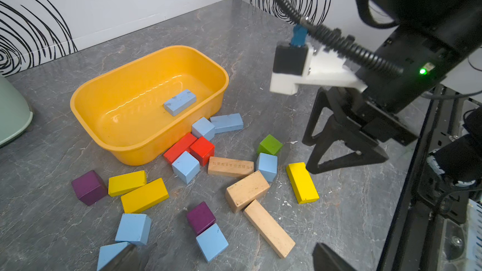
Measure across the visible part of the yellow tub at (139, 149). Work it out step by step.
Physical size ≈ 16.8 cm
Edges: (127, 63), (182, 137)
Apparent size = √((182 - 127)² + (137 - 63)²) = 92 px
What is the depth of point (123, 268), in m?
0.079
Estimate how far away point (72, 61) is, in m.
0.434
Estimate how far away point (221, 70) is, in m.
0.361
